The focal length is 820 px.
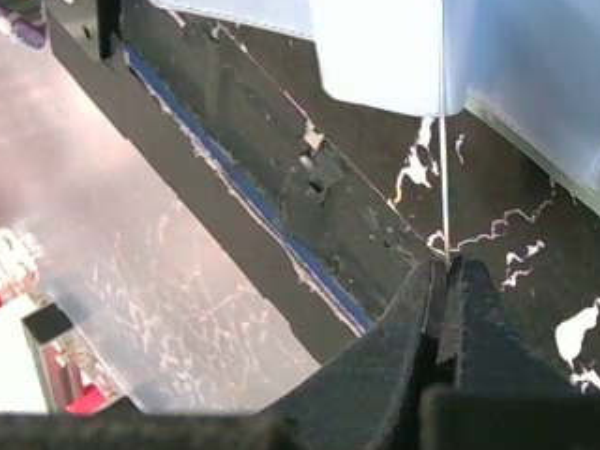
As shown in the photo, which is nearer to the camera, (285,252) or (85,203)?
(285,252)

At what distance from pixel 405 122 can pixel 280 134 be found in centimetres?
7.6

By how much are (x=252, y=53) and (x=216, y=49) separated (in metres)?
0.028

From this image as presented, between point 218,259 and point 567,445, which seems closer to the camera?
point 567,445

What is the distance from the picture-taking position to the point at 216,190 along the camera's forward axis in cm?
35.1

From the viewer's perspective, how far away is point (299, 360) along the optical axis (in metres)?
0.373

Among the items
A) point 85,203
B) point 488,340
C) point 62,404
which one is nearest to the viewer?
point 488,340

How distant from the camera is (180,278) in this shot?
45.7 centimetres

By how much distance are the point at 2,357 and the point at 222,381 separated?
60.3 centimetres

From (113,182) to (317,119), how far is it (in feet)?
0.737

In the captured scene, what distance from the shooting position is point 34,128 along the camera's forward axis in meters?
0.533

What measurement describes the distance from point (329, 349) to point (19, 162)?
35.1cm

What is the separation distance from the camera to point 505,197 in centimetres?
20.4

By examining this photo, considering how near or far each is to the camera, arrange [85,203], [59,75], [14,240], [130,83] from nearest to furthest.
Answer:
[130,83], [59,75], [85,203], [14,240]

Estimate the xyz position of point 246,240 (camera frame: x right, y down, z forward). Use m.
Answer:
(-0.020, 0.006, 0.352)

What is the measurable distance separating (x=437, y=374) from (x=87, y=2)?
11.66 inches

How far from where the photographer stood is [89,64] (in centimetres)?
40.0

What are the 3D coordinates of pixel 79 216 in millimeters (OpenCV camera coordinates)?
(-134, -6, 557)

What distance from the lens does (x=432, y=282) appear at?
12.5 centimetres

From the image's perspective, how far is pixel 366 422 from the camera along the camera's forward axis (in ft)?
0.247

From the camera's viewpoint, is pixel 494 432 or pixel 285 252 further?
pixel 285 252

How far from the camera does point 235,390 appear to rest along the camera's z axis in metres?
0.482

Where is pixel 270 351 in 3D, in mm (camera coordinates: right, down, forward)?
(-11, 59, 397)
